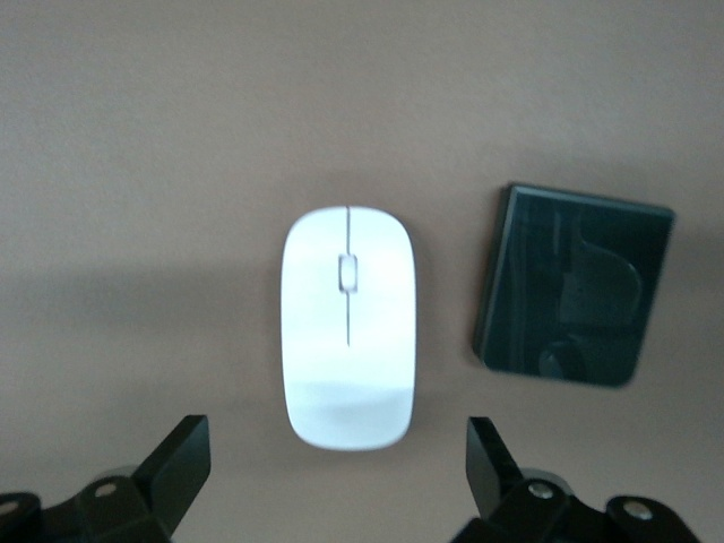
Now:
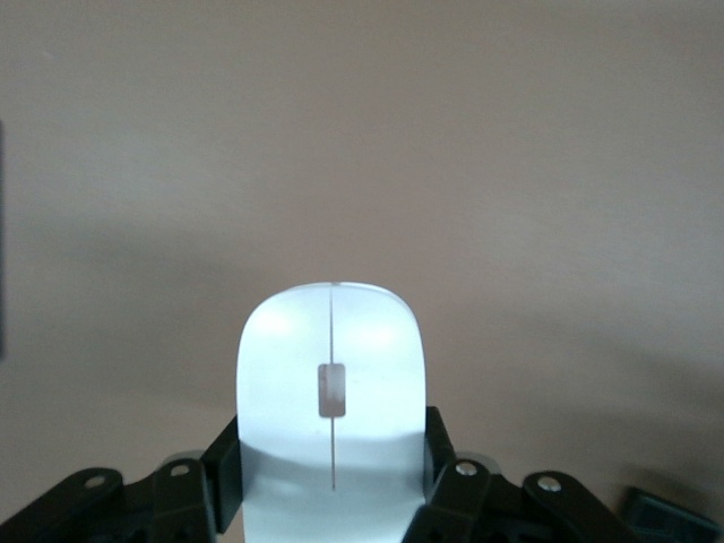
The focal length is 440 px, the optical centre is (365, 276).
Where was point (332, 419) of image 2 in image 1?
moved
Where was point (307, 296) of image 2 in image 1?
moved
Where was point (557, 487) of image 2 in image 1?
on the gripper
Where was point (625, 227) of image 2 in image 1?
out of view
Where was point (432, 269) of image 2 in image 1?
out of view
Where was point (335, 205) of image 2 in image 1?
out of view
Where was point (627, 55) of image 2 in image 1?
out of view
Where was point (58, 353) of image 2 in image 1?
out of view
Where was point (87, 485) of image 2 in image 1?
on the gripper
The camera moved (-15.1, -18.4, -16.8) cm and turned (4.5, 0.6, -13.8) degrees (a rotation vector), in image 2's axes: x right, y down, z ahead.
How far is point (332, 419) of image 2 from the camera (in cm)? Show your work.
Same point in image 1: it moved, so can't triangulate
Depth by eye ≈ 13.5 cm
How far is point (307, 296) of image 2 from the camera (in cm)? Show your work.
Same point in image 1: it moved, so can't triangulate
Depth by eye ≈ 13.4 cm
